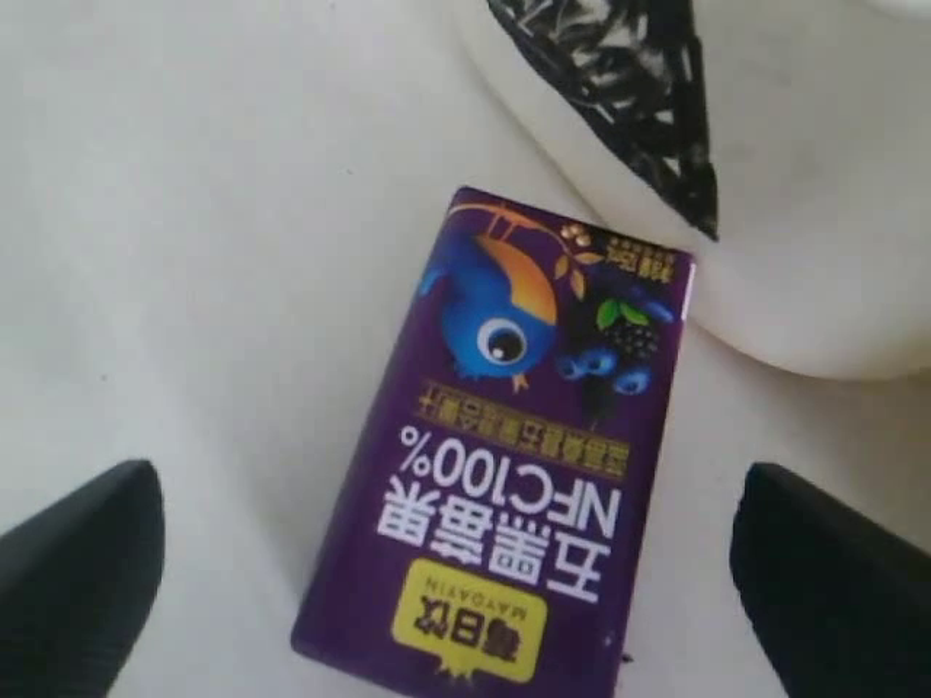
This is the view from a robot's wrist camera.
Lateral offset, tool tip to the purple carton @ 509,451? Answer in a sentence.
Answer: The off-center distance of the purple carton from the gripper centerline is 0.8 centimetres to the right.
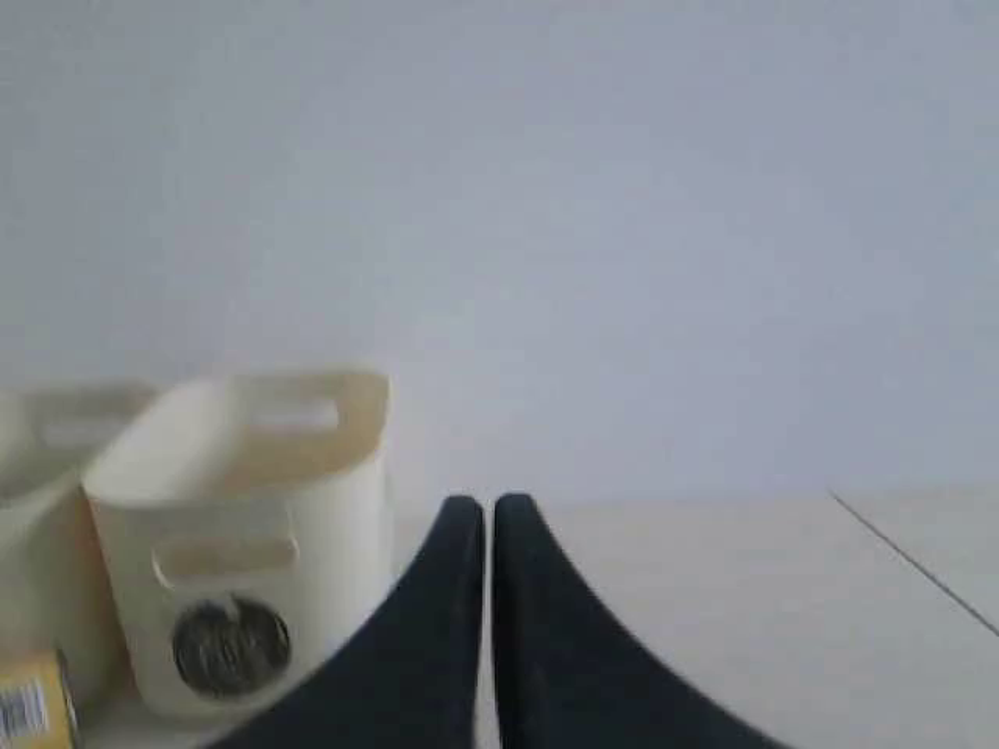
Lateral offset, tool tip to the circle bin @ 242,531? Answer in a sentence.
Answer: The off-center distance of the circle bin @ 242,531 from the gripper centerline is 14.0 centimetres to the left.
